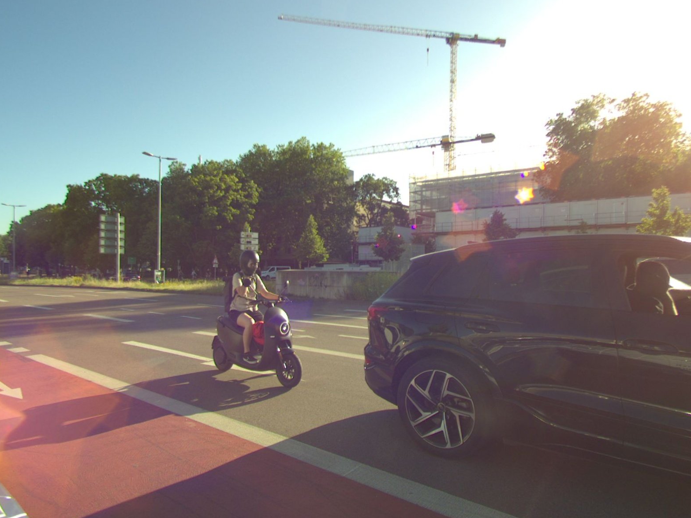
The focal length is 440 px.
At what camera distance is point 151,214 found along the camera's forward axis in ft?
240

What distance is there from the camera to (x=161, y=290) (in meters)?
24.7

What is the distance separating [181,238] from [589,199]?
162 feet

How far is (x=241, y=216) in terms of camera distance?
214 feet

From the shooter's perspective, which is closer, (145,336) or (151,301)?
(145,336)

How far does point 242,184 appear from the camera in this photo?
7146 cm

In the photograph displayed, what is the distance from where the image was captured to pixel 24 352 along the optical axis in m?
7.69

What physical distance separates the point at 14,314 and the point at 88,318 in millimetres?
3716

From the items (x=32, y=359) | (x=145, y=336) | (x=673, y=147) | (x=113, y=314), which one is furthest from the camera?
(x=673, y=147)

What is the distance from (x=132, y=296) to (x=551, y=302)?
23.1 m

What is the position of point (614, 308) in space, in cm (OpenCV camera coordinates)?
(170, 30, 284)

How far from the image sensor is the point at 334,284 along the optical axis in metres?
16.8

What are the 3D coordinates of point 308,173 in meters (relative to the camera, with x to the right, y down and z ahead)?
(-6.82, -14.78, 78.31)

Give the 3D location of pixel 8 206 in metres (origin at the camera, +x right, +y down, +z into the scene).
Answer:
(-37.13, -5.58, 47.09)

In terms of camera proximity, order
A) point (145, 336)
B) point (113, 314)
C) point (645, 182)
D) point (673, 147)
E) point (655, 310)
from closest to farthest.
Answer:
point (655, 310) < point (145, 336) < point (113, 314) < point (673, 147) < point (645, 182)

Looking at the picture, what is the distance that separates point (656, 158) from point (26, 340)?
55.7 m

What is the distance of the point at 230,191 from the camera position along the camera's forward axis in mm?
63204

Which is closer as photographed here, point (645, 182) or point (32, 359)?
point (32, 359)

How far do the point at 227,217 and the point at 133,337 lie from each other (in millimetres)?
53035

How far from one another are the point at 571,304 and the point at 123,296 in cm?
2438

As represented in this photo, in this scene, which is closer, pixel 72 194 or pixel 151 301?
pixel 151 301

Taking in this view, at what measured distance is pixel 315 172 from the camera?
260ft

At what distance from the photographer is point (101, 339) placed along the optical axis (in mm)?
8992
